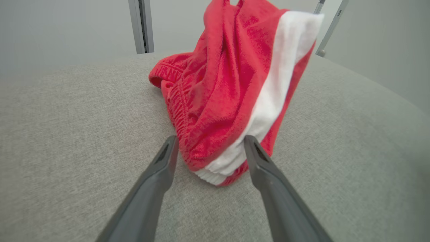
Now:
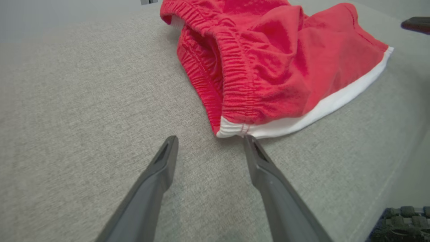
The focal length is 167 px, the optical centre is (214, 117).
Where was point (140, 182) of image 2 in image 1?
on the gripper
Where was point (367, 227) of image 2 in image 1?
out of view
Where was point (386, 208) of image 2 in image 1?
out of view
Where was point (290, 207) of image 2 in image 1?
on the gripper
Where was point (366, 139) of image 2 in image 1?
out of view
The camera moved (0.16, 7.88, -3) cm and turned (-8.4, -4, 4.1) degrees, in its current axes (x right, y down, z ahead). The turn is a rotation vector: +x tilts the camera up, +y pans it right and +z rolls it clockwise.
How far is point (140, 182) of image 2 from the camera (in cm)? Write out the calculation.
Same point in image 1: it moves with the camera, so can't triangulate
Depth: about 7.0 cm
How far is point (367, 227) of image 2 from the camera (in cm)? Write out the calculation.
Same point in image 1: out of view, so can't triangulate
Depth: about 10.1 cm
